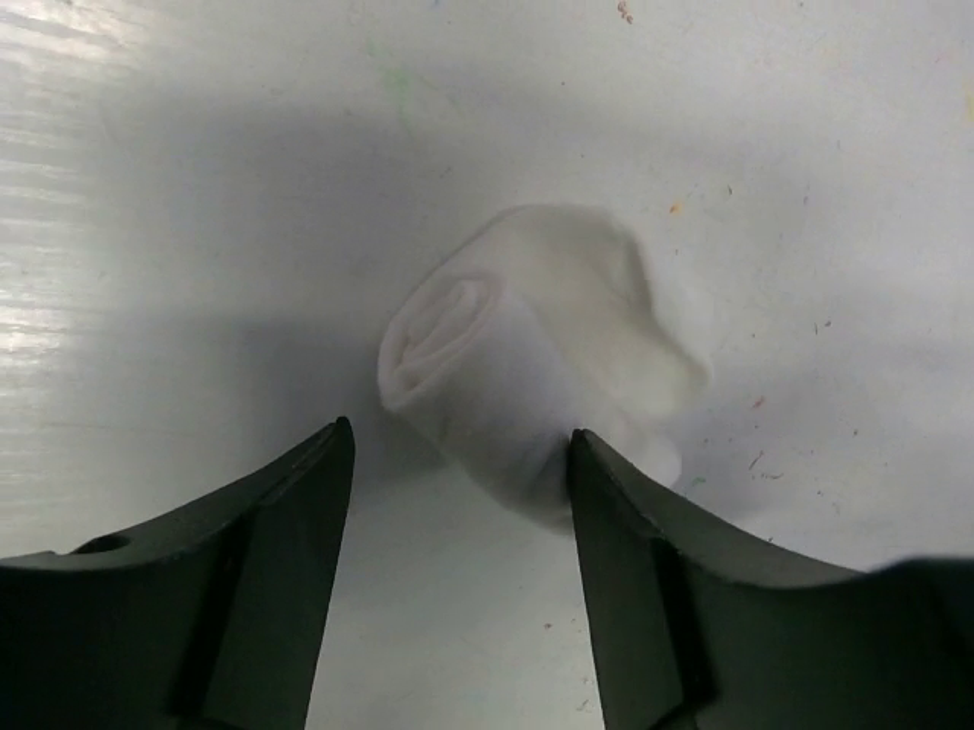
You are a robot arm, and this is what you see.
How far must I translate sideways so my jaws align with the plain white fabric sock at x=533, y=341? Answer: Right: 0.7 inches
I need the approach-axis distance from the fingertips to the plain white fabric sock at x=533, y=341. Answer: ~0.8 inches
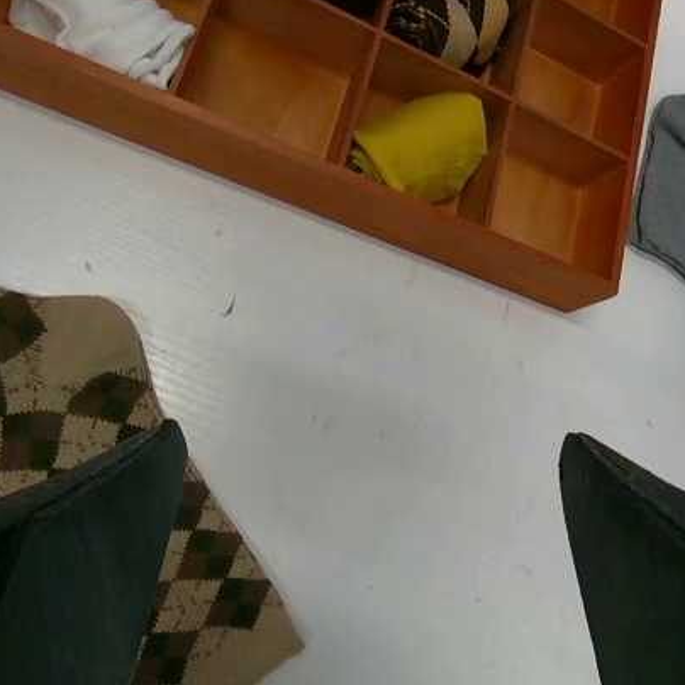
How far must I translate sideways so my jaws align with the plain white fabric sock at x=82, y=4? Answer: Left: 5.5 inches
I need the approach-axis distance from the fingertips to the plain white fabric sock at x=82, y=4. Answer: ~9.1 inches
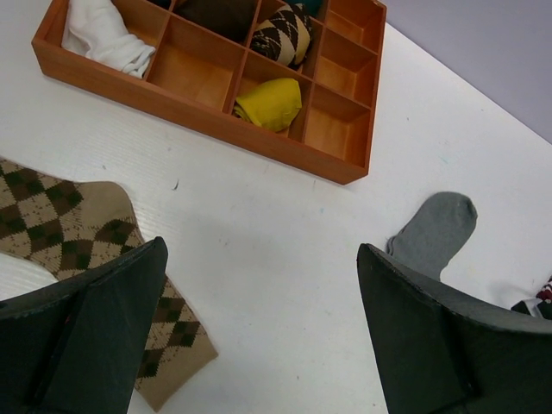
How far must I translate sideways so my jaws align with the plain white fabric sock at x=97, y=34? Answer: Left: 6.3 inches
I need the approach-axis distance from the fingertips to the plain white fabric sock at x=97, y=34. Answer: ~9.1 inches
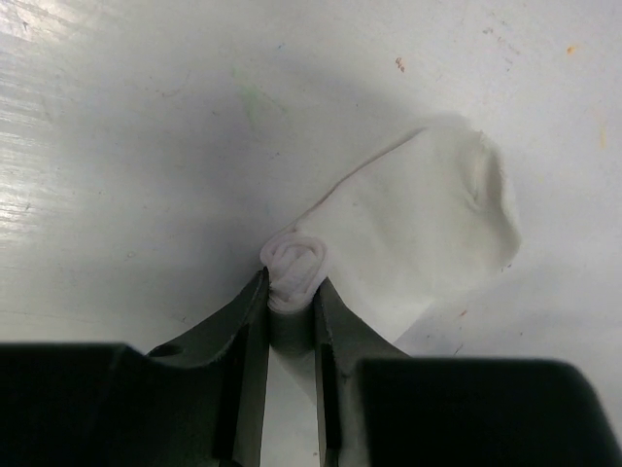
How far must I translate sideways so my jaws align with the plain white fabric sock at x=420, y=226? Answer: Right: 2.3 inches
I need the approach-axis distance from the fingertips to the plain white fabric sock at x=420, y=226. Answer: ~1.6 inches
